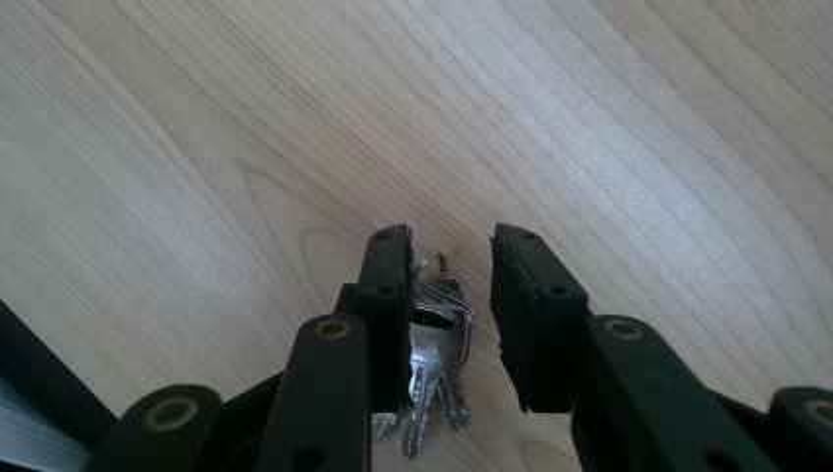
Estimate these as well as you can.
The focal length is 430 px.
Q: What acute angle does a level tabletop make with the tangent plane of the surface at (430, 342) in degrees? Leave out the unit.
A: 7
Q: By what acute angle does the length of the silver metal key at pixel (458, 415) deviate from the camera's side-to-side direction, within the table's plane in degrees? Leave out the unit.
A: 75
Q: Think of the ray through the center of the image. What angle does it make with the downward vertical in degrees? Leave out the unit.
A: 8
